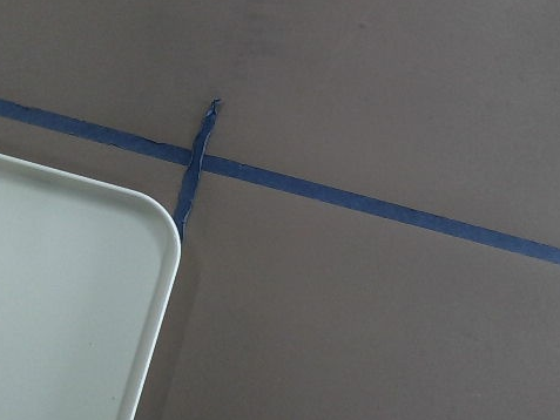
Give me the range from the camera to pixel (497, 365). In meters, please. approximately 0.330 m
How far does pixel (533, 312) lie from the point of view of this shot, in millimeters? approximately 336 mm
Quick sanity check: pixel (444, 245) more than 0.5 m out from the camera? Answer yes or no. no
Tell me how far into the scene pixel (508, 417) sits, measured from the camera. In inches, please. approximately 12.9 in
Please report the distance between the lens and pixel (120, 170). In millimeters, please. approximately 325 mm
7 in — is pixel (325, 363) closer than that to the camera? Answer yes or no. no
